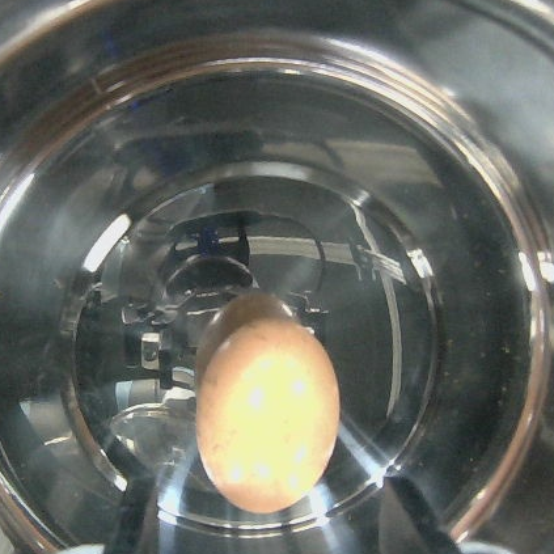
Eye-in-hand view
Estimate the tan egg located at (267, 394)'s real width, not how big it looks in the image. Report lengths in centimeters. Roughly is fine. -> 4 centimetres.
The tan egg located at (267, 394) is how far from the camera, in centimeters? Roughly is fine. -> 15 centimetres.
